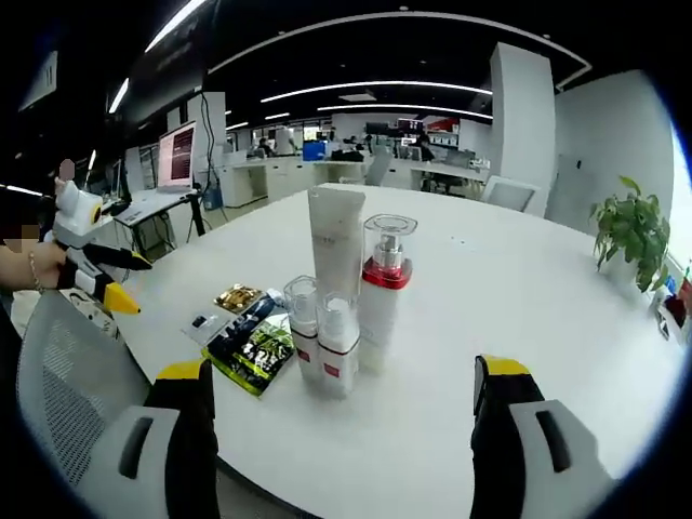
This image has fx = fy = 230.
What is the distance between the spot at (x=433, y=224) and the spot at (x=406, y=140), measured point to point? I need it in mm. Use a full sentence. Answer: A straight line from the spot at (x=433, y=224) to the spot at (x=406, y=140) would be 4879 mm long.
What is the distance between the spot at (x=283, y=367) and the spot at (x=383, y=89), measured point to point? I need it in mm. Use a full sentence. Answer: A straight line from the spot at (x=283, y=367) to the spot at (x=383, y=89) would be 6225 mm long.
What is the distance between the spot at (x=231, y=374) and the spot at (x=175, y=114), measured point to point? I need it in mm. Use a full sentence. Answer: A straight line from the spot at (x=231, y=374) to the spot at (x=175, y=114) would be 5353 mm long.
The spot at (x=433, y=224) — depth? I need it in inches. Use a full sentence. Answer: Measured from the camera, the spot at (x=433, y=224) is 25.4 in away.
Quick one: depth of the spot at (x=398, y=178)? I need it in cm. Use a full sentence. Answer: From where the picture was taken, the spot at (x=398, y=178) is about 223.1 cm away.
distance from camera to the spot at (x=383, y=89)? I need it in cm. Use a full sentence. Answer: The estimated depth of the spot at (x=383, y=89) from the camera is 449.1 cm.
